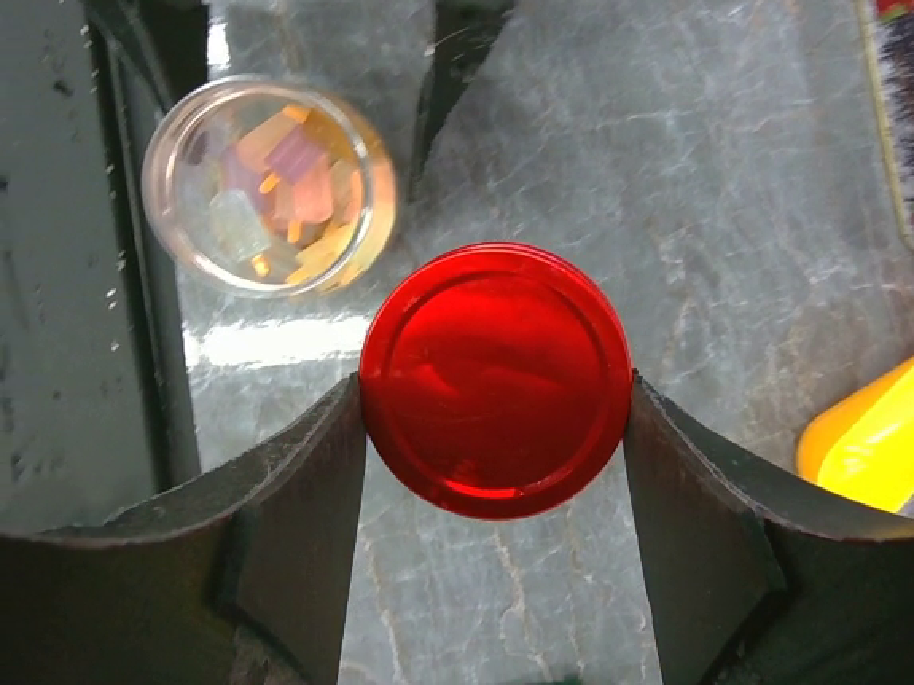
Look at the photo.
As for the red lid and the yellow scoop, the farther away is the yellow scoop.
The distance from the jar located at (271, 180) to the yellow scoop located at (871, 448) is 0.298 m.
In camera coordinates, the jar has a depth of 0.188 m.
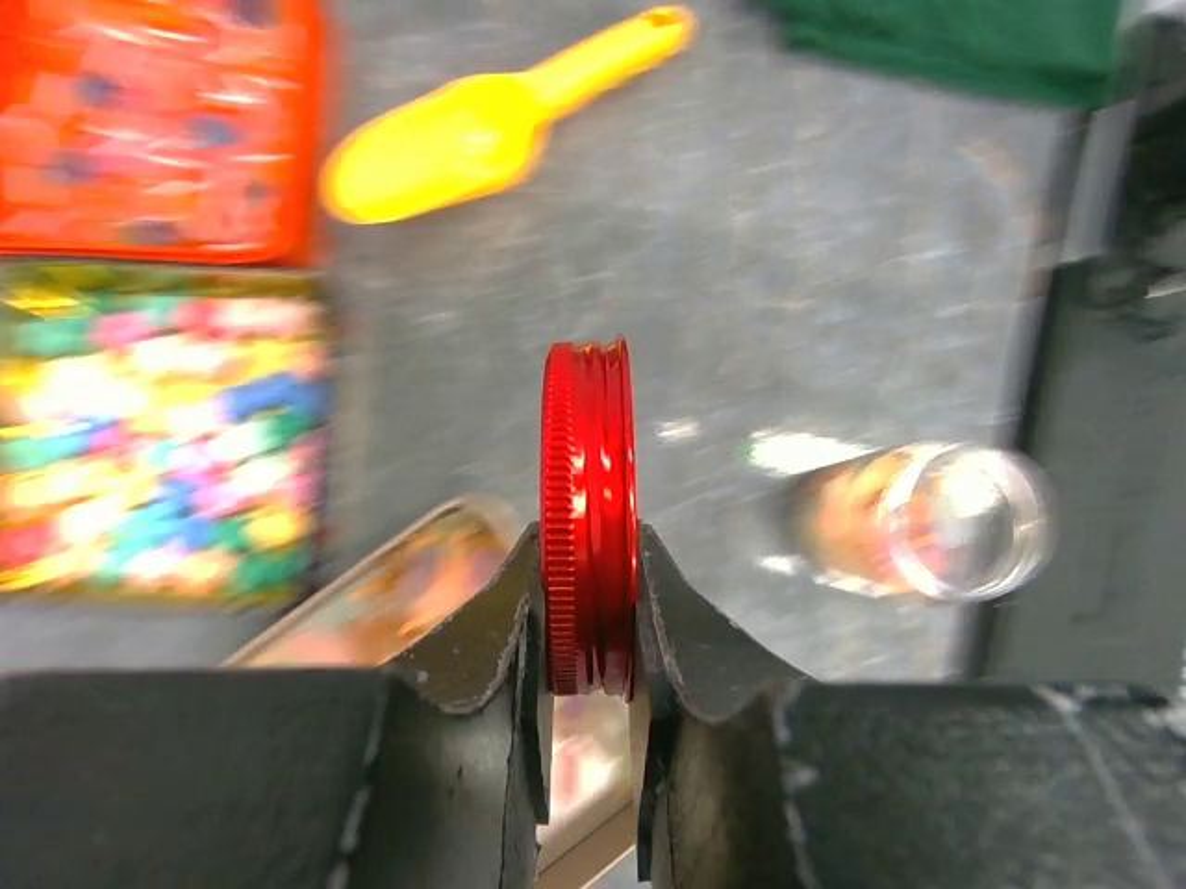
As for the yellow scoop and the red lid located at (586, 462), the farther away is the yellow scoop.
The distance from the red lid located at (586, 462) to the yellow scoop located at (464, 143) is 0.326 m.
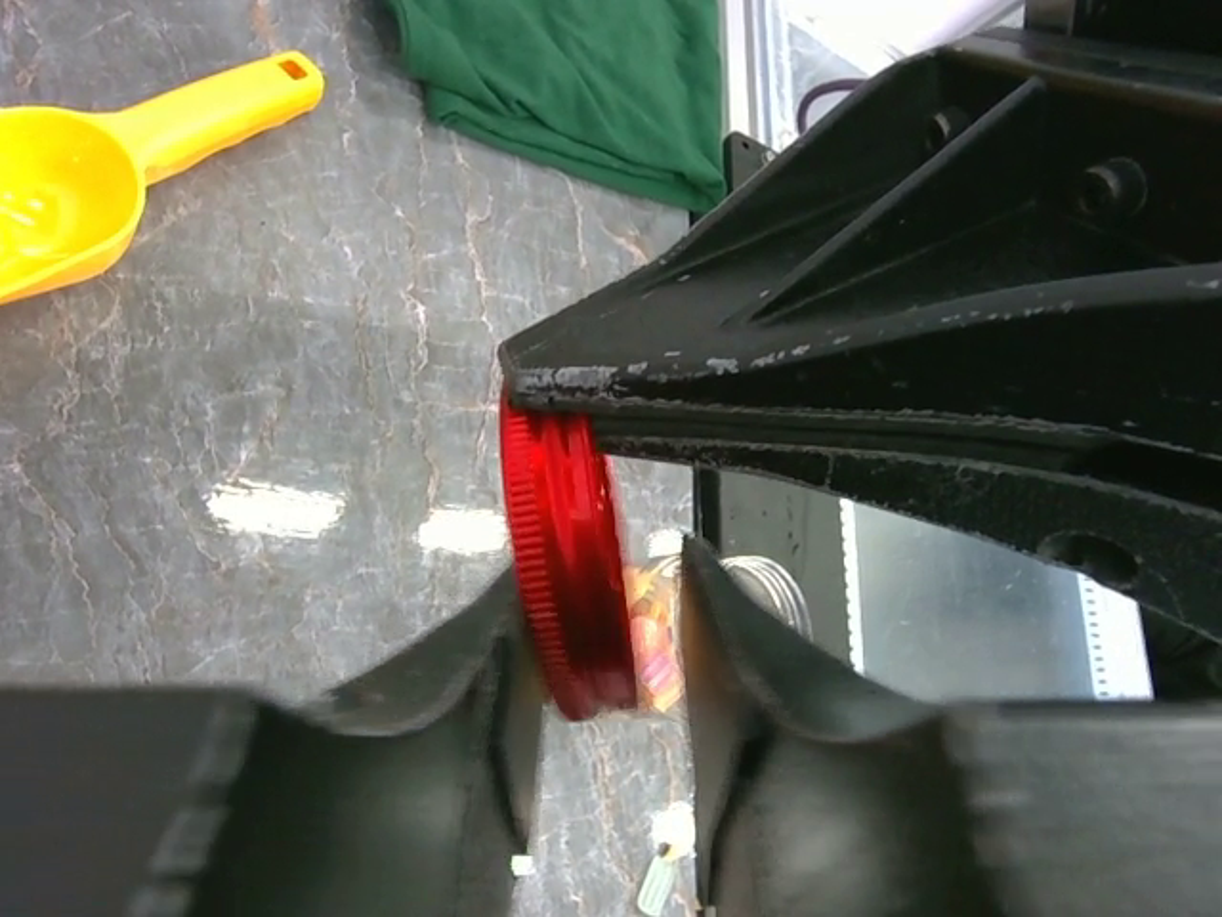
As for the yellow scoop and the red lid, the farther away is the yellow scoop.
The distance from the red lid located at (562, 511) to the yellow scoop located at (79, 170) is 0.281 m.
